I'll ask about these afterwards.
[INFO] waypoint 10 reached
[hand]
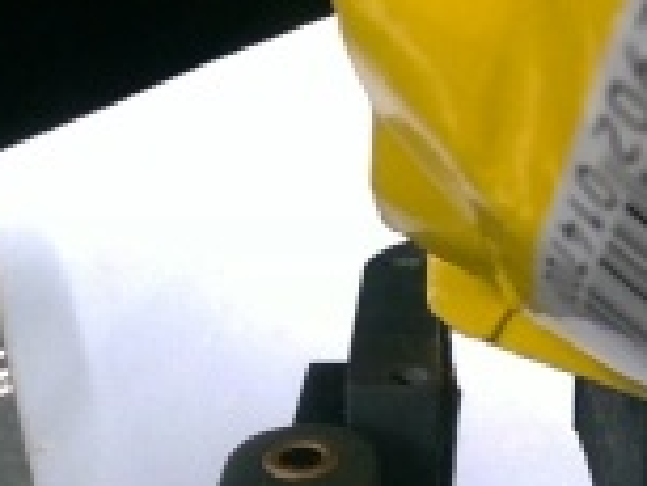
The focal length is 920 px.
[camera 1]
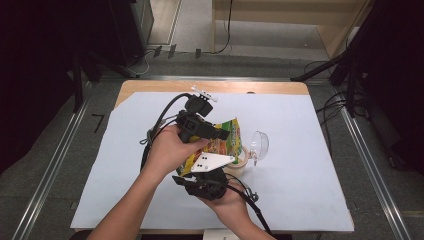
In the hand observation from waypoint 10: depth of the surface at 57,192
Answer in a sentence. Looking through the camera, the surface at 57,192 is about 36.5 cm away.
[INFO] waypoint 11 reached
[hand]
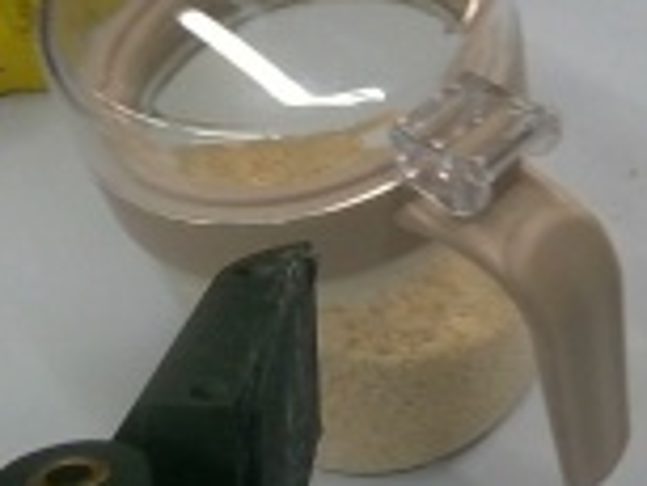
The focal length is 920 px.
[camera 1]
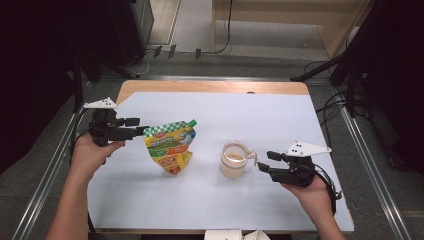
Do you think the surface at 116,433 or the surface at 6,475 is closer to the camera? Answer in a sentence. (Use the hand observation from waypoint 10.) Of the surface at 116,433 and the surface at 6,475, nearest the camera position is the surface at 116,433.
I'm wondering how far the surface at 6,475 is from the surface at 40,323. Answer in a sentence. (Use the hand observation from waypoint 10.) The distance separating the surface at 40,323 and the surface at 6,475 is roughly 91.5 cm.
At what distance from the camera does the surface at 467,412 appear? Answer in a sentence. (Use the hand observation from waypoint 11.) The z-distance from the camera to the surface at 467,412 is 19.4 cm.
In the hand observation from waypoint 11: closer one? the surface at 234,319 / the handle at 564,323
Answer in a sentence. From the camera's viewpoint, the closer of the surface at 234,319 and the handle at 564,323 is the surface at 234,319.
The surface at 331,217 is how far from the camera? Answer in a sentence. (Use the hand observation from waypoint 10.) The distance between the lens and the surface at 331,217 is 31.4 cm.
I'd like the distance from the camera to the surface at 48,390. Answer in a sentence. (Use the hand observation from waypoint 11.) From where the picture was taken, the surface at 48,390 is about 24.7 cm away.
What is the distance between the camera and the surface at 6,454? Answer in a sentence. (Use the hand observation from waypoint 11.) The camera is separated from the surface at 6,454 by 23.8 cm.
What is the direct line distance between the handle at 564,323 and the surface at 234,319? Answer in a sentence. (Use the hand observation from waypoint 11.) The distance of the handle at 564,323 from the surface at 234,319 is about 5.7 cm.
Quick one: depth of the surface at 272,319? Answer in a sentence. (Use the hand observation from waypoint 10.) The estimated depth of the surface at 272,319 from the camera is 28.9 cm.
